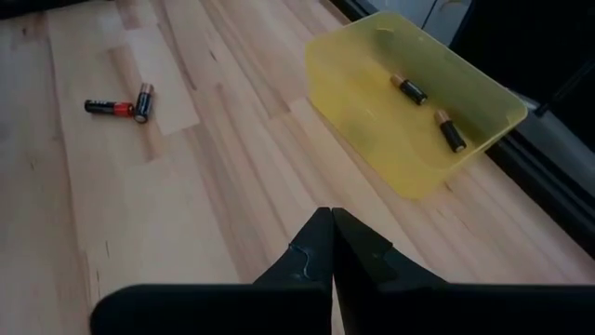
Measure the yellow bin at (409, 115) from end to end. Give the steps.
True size ≈ 18.9 cm
Opposite edges: (344, 27), (469, 157)
Size in pixels = √((469 − 344)² + (157 − 27)²) = 180 px
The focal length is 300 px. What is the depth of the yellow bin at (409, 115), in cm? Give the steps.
Depth = focal length × true size / size in pixels = 300 × 18.9 / 180 = 31.5 cm
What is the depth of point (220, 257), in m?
0.252
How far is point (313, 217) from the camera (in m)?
0.095
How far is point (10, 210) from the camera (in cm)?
27.0
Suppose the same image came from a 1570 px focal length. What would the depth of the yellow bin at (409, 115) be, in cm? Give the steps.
Depth = focal length × true size / size in pixels = 1570 × 18.9 / 180 = 164.8 cm
